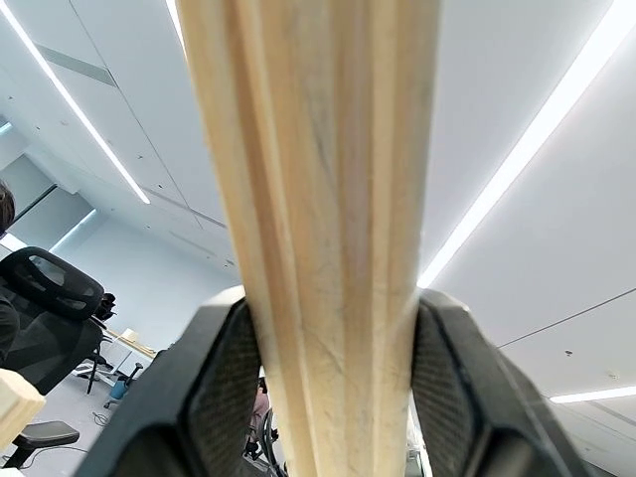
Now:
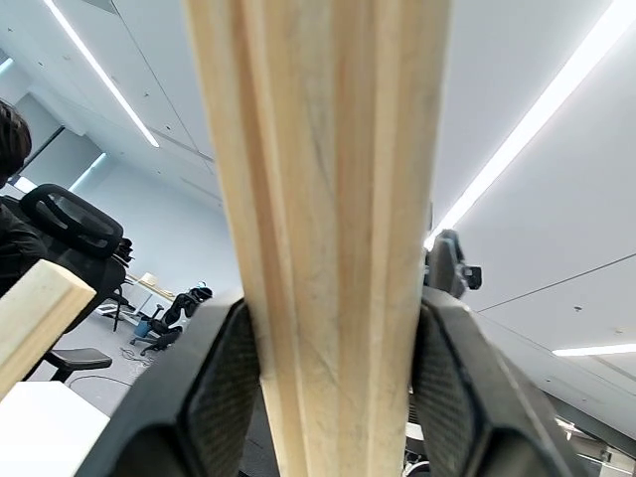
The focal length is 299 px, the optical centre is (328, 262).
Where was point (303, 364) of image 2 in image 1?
moved
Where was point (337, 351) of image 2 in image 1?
moved
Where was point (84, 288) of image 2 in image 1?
[32, 399]
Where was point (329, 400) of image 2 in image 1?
moved
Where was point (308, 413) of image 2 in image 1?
moved
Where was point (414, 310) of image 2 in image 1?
on the gripper
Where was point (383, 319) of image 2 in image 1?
moved
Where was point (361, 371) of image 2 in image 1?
moved
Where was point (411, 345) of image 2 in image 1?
on the gripper
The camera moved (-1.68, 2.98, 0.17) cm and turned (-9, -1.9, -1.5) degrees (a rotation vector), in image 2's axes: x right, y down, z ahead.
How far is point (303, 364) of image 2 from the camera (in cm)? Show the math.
Match in image 1: it moved, so can't triangulate
Depth ≈ 7.9 cm
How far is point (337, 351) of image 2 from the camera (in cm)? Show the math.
Match in image 1: it moved, so can't triangulate
Depth ≈ 7.6 cm
